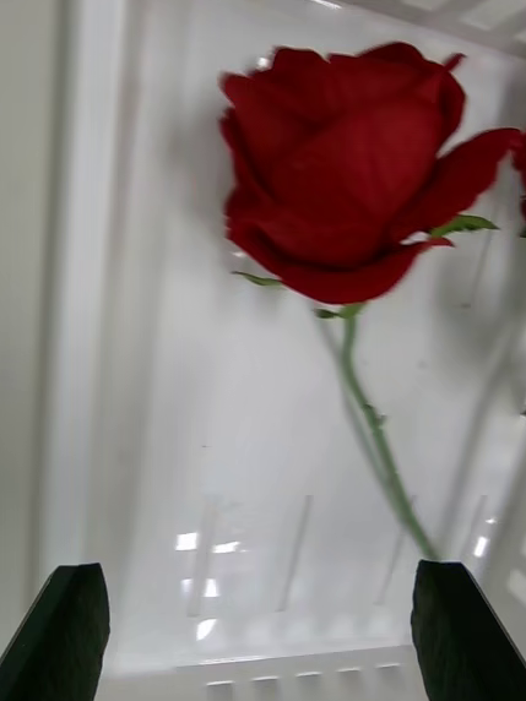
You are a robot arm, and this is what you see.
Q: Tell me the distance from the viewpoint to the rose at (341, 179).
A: approx. 136 millimeters
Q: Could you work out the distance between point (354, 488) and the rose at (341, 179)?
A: approx. 164 millimeters
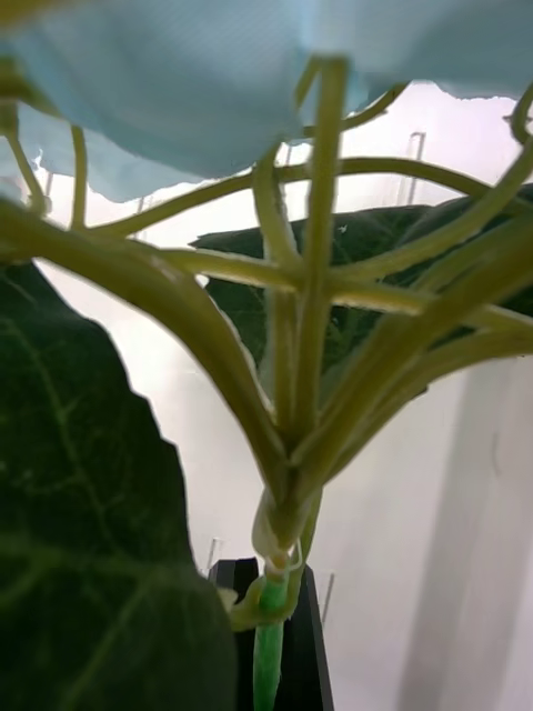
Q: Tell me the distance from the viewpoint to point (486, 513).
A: approx. 175 millimeters
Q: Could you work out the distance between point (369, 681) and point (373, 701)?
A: approx. 8 millimeters
